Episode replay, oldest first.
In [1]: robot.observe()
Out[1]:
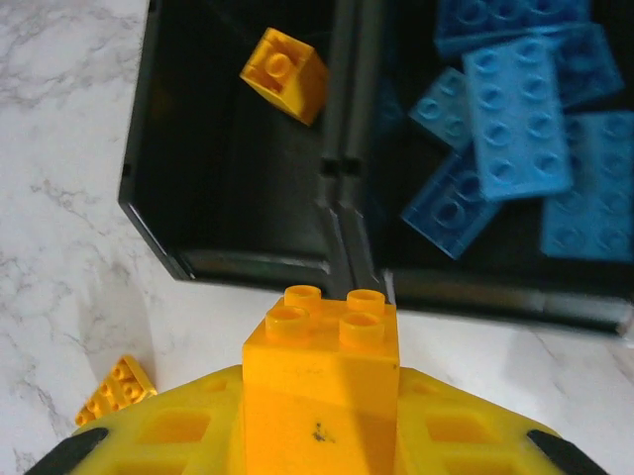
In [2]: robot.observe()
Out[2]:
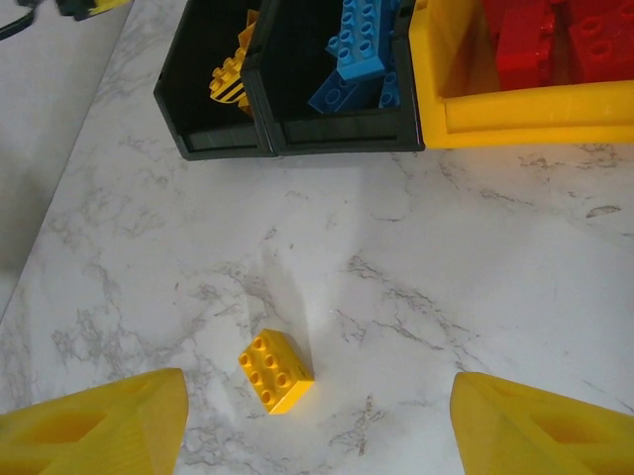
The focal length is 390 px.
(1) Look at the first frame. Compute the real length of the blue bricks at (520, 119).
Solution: 6.5 cm, roughly.
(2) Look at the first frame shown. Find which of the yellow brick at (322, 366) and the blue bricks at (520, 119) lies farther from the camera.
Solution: The blue bricks is the more distant one.
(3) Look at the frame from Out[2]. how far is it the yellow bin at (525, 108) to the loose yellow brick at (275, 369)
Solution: Looks like 21.4 cm.
